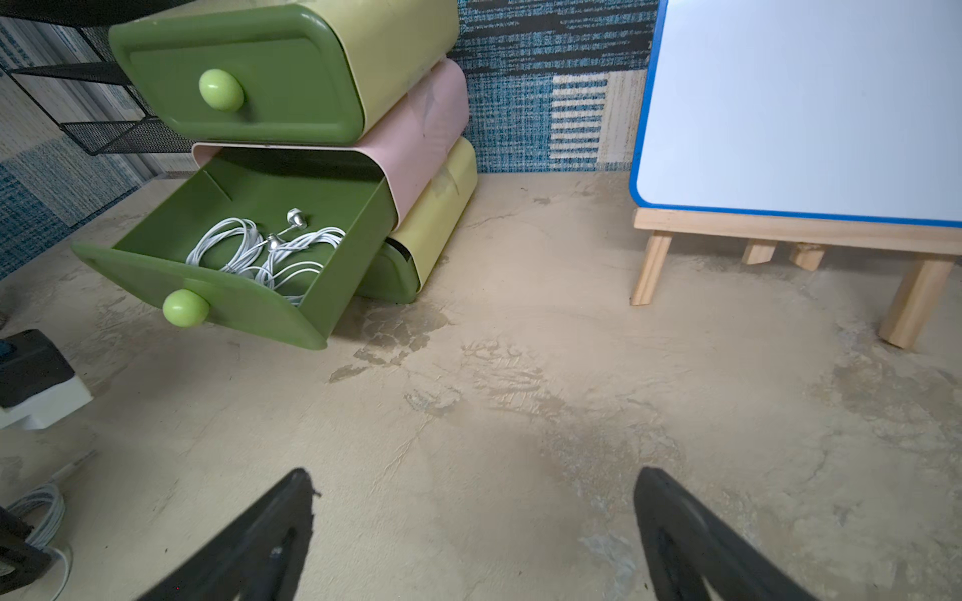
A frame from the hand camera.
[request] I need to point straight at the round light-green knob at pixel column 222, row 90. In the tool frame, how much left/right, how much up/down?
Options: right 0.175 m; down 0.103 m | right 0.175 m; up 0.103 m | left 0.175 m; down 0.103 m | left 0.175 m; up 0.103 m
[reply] left 0.175 m; up 0.103 m
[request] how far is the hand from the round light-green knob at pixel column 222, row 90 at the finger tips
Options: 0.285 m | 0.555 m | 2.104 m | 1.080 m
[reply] 0.285 m
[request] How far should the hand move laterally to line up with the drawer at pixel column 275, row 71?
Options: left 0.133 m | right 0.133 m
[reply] left 0.133 m
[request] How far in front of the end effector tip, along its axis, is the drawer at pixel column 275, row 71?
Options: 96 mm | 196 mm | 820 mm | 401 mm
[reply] 196 mm
